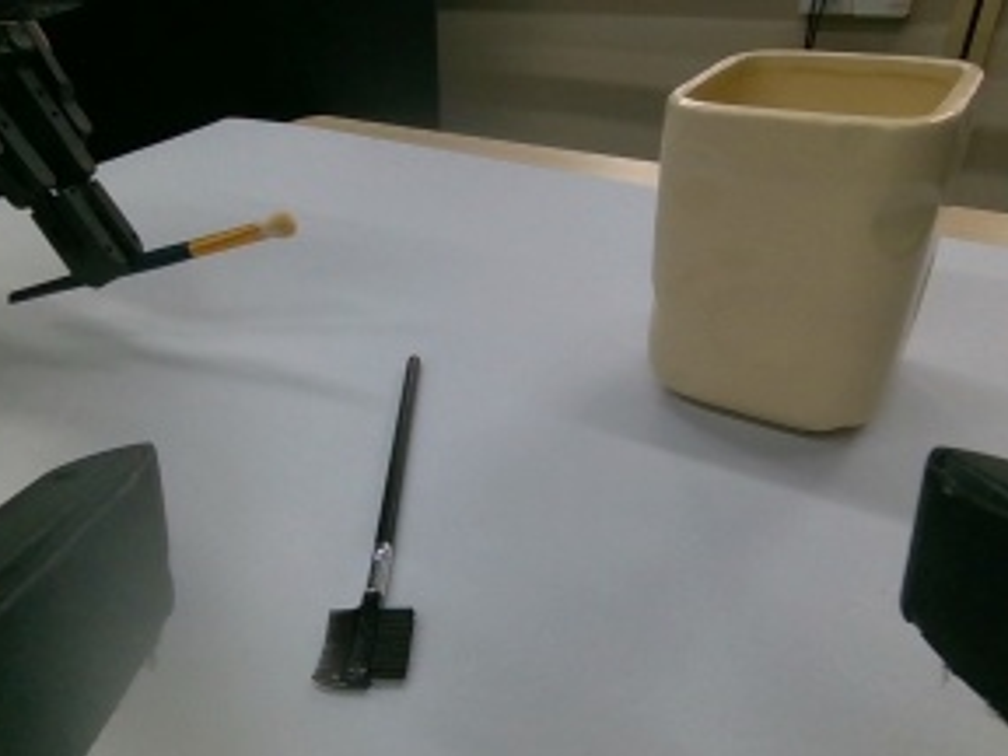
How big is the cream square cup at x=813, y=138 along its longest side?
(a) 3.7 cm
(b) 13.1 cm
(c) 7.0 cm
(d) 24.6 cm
(b) 13.1 cm
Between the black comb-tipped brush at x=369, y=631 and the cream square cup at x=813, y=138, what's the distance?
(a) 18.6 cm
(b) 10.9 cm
(a) 18.6 cm
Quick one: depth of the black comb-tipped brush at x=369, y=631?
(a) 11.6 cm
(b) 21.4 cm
(b) 21.4 cm
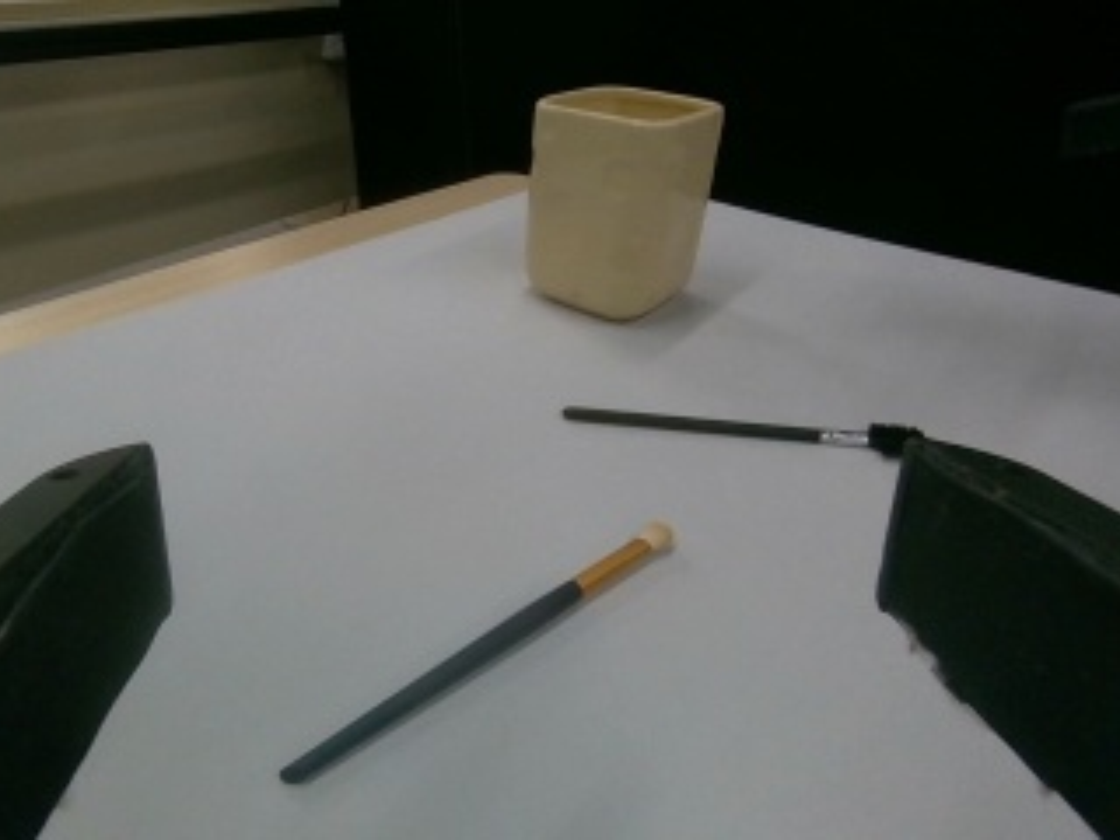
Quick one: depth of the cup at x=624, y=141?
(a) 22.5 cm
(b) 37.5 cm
(b) 37.5 cm
